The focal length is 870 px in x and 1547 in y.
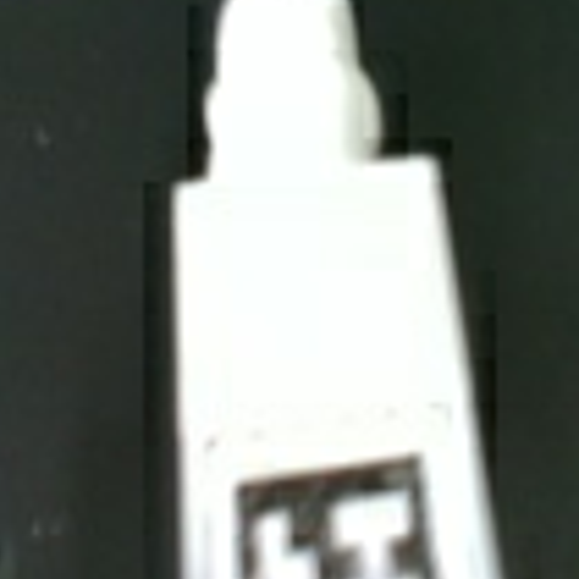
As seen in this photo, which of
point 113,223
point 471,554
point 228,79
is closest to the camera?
point 471,554

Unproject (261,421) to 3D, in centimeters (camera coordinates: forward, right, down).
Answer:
(9.1, -0.3, 0.8)

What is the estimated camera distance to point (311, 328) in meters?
0.095

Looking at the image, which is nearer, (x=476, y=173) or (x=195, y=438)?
(x=195, y=438)

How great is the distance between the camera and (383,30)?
0.151 meters

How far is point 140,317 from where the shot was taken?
130 mm

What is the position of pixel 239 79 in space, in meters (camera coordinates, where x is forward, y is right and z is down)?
(0.112, -0.006, -0.015)

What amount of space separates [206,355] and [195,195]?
13mm

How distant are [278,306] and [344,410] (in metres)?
0.010

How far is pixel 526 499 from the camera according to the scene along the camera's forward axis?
0.399 ft

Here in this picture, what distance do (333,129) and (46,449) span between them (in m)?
0.047

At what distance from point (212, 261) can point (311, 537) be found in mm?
22

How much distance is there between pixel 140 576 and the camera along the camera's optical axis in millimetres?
116

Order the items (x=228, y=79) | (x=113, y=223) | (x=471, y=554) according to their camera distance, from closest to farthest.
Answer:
1. (x=471, y=554)
2. (x=228, y=79)
3. (x=113, y=223)

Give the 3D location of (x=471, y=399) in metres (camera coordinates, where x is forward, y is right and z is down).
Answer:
(0.127, 0.027, 0.009)

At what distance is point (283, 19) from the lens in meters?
0.112

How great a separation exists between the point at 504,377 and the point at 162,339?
50mm

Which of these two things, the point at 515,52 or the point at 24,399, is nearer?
the point at 24,399

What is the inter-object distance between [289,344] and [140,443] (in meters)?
0.036

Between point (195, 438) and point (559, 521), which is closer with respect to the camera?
point (195, 438)

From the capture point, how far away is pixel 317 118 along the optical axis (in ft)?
0.352

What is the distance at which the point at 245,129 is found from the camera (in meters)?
0.109

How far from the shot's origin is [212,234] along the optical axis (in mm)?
99
